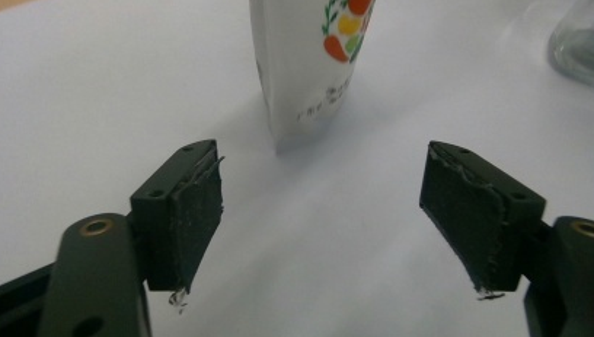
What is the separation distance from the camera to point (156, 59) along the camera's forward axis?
0.722 feet

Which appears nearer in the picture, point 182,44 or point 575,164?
point 575,164

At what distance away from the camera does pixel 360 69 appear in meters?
0.217

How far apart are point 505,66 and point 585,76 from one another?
5.2cm

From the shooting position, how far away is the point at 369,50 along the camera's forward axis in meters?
0.227

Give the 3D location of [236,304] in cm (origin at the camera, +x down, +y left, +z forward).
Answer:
(6.0, 2.7, 13.9)

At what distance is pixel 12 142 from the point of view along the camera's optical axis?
18.2cm

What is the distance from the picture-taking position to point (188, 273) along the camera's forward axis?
8.1 cm

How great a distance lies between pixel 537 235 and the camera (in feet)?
0.231

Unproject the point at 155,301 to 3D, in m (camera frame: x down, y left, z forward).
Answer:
(0.059, 0.063, 0.140)

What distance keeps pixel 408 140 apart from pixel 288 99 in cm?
7.8

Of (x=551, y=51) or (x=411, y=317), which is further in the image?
(x=551, y=51)

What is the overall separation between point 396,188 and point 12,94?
24.3 centimetres

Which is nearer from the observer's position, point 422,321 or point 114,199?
point 422,321

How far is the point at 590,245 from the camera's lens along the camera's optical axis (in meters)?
0.062

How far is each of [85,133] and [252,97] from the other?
101 millimetres

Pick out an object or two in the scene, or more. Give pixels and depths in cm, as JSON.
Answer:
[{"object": "upright pouch", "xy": [306, 60], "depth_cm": 14.0}]

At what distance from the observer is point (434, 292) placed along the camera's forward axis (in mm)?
142
